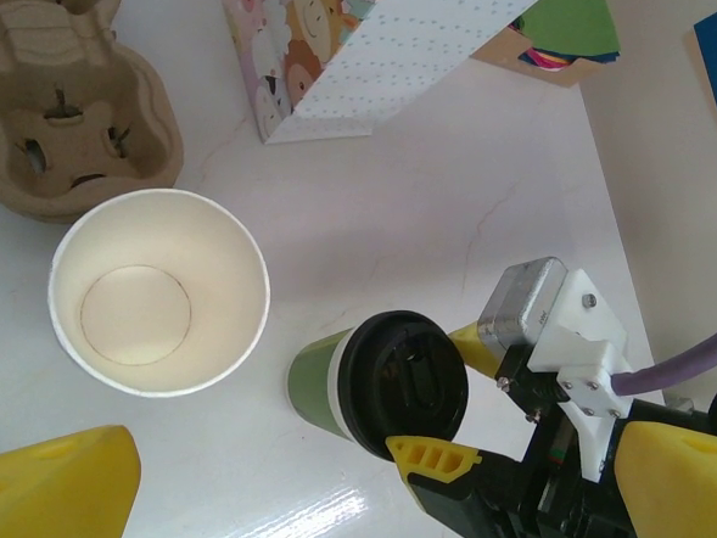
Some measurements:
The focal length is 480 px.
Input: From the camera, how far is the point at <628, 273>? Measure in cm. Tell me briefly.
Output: 64.4 cm or so.
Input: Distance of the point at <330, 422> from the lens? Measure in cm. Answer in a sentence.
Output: It's about 29.3 cm away.
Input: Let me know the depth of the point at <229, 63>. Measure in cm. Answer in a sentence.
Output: The depth is 39.7 cm.
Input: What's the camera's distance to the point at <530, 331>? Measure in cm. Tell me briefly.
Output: Depth: 17.3 cm.
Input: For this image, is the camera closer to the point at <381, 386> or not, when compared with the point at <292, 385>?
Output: yes
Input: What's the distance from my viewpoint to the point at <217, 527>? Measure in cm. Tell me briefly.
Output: 32.2 cm.
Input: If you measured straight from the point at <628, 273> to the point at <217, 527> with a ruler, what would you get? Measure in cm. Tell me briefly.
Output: Estimated: 59.1 cm.
